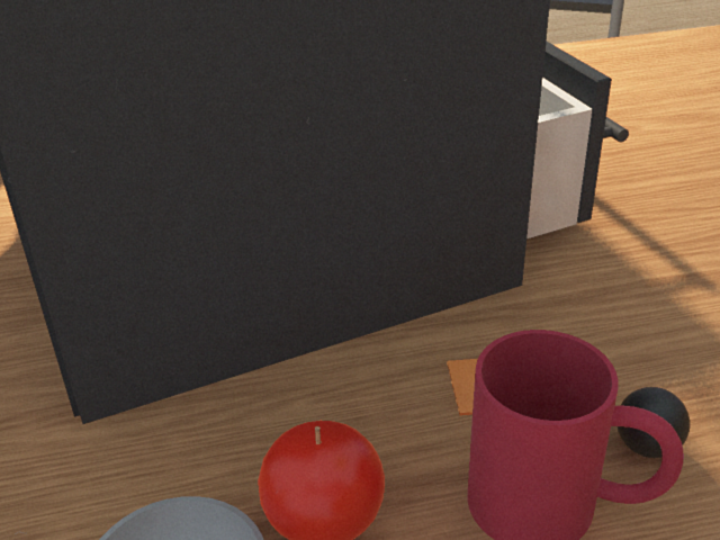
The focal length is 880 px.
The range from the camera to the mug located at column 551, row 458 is 41 cm.
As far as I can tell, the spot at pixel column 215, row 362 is 56 cm from the camera.
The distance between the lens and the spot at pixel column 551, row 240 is 69 cm.
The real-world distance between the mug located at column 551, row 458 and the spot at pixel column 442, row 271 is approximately 21 cm.
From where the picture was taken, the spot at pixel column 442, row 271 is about 60 cm away.
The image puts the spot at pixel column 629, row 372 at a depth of 56 cm.
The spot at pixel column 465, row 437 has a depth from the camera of 52 cm.
